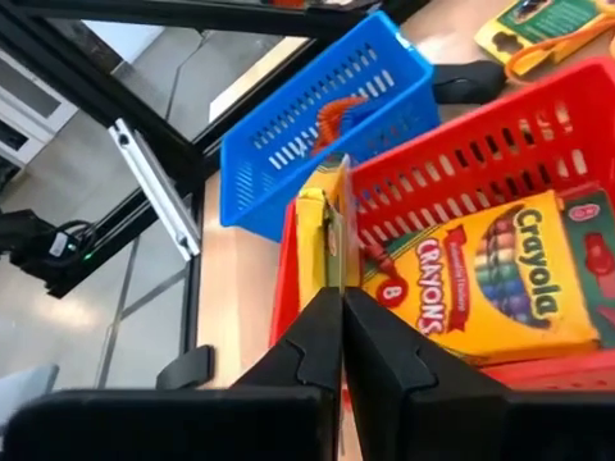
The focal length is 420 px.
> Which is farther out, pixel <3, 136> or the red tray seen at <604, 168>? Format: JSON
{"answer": "pixel <3, 136>"}
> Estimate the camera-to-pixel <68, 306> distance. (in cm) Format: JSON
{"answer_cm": 285.8}
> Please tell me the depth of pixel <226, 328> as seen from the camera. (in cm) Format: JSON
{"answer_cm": 29.7}
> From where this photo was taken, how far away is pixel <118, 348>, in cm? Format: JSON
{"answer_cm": 210.7}
